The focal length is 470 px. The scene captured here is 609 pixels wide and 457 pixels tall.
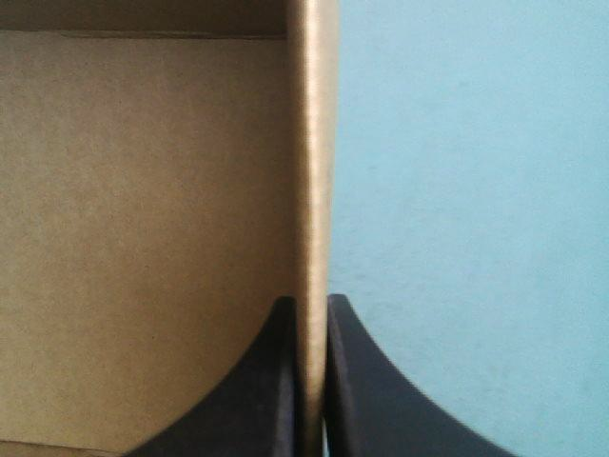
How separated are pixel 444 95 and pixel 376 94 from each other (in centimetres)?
4.9

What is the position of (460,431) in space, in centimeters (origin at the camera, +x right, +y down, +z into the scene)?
(2.2, 3.1, 6.6)

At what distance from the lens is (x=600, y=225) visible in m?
0.331

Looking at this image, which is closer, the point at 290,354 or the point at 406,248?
the point at 290,354

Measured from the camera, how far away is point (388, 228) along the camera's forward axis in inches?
11.84

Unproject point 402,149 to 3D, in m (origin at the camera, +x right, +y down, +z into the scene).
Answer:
(0.065, -0.038, 0.309)

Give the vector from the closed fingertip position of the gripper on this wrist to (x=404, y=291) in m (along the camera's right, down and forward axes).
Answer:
(0.063, 0.022, 0.175)

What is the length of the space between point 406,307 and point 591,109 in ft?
0.655

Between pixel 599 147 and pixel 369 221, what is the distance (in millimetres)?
181

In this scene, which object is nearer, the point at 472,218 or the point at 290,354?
the point at 290,354

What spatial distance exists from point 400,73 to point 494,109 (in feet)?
0.233

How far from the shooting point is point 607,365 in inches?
12.57

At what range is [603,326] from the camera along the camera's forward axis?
12.68 inches

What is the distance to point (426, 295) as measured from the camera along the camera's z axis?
0.300m

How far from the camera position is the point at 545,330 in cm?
31.3

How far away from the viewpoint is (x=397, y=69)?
315 mm

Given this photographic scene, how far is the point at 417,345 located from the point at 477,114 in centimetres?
15.9

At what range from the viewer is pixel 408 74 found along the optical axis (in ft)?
1.037

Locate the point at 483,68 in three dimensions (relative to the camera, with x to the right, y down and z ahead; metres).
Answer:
(0.125, -0.096, 0.328)

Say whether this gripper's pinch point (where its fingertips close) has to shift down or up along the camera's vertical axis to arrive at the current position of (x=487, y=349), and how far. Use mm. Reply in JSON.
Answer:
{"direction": "down", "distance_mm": 60}

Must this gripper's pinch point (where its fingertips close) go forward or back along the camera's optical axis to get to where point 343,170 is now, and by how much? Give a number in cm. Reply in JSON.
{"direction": "forward", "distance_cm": 17.7}

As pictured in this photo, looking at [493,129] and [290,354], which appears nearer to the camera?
[290,354]

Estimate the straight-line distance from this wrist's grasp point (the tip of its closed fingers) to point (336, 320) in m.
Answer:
0.022

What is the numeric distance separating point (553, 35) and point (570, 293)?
183mm

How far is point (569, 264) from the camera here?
322mm
